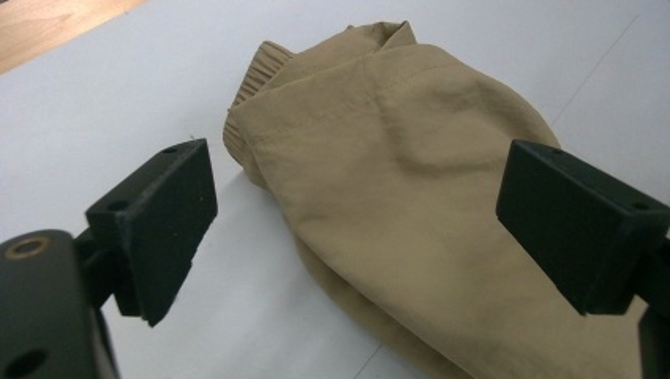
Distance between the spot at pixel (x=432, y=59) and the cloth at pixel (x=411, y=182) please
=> 2.5 inches
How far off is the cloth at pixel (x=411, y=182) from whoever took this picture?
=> 6.4 inches
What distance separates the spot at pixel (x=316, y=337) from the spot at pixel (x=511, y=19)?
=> 11.9 inches
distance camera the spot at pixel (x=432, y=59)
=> 6.6 inches
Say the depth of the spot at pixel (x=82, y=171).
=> 8.2 inches
